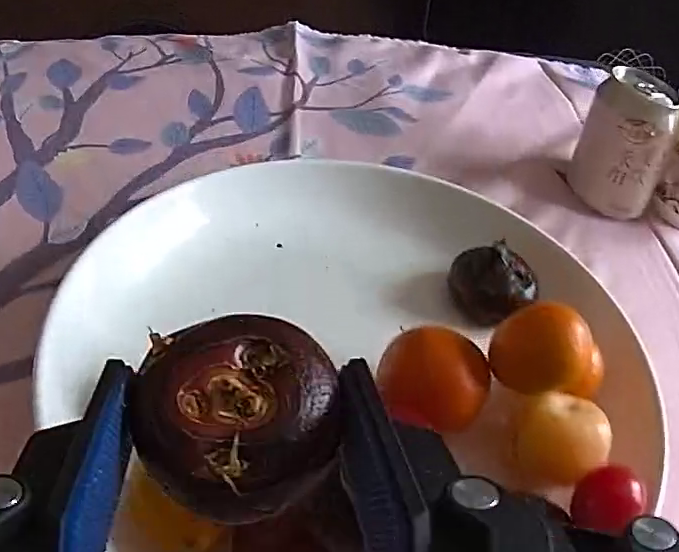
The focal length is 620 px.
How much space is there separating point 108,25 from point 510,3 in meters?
0.72

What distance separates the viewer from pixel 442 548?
78 mm

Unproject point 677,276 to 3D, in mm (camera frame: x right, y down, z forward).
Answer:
(224, 5, 362)

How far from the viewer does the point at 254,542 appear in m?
0.17

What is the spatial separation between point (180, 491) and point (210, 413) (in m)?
0.02

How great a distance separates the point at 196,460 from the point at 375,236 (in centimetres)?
23.3

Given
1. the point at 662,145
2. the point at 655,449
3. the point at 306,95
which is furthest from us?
the point at 306,95

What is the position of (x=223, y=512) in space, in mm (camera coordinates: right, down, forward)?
(-20, 44, 106)

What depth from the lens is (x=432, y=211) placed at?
0.33m

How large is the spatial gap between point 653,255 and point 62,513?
39.2 cm

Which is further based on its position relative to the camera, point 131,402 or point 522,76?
point 522,76

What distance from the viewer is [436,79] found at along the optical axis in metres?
0.49

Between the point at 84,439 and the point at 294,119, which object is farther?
the point at 294,119

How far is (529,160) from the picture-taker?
431 millimetres

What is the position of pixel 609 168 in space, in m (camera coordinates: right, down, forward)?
(0.182, -0.067, 0.378)

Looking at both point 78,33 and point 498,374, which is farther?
point 78,33

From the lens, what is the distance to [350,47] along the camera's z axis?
51.2 centimetres

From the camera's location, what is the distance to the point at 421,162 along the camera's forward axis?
40.2 cm

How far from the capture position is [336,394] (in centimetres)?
11.4

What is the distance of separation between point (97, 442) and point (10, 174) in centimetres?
28.8

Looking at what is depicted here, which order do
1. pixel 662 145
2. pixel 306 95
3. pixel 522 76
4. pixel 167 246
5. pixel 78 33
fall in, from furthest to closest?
pixel 78 33 > pixel 522 76 > pixel 306 95 > pixel 662 145 > pixel 167 246

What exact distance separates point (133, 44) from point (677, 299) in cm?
44.8

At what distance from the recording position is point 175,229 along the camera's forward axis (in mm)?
280
